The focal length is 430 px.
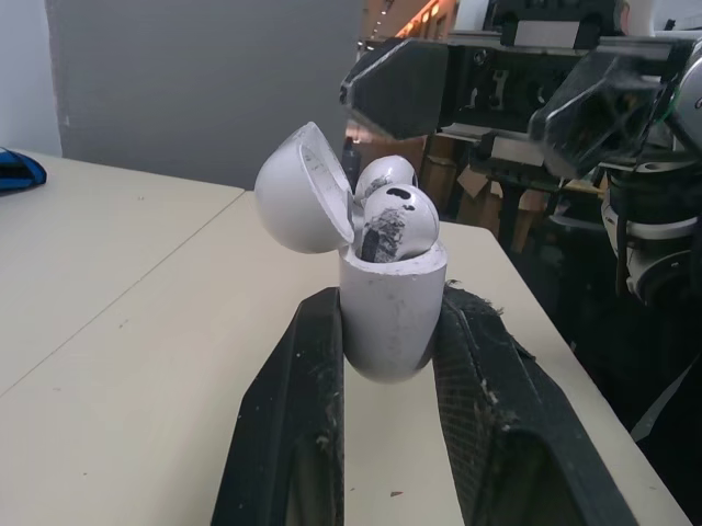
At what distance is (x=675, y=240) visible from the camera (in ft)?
0.88

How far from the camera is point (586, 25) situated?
5.16 inches

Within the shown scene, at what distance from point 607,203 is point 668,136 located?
8.4 cm

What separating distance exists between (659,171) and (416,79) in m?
0.21

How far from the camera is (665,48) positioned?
0.12 metres

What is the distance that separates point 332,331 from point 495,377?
0.089 feet

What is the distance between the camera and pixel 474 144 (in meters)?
0.17

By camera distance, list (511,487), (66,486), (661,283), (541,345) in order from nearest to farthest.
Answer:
(511,487) < (66,486) < (661,283) < (541,345)

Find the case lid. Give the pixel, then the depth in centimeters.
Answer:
[302, 190], 7.1 centimeters

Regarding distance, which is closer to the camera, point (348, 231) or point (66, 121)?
point (348, 231)

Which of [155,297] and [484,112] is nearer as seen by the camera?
[484,112]

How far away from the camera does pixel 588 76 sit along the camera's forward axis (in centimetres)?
10.2

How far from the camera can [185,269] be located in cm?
39.4

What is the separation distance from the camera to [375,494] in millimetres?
209

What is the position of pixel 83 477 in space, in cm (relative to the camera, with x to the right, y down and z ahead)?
(-12.4, 10.0, 19.8)

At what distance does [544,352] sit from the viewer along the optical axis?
14.35 inches

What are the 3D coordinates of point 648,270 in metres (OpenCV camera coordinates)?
(0.199, 0.005, 0.287)

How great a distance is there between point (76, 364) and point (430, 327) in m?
0.26

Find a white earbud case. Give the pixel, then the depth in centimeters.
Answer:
(389, 312), 7.7 centimeters
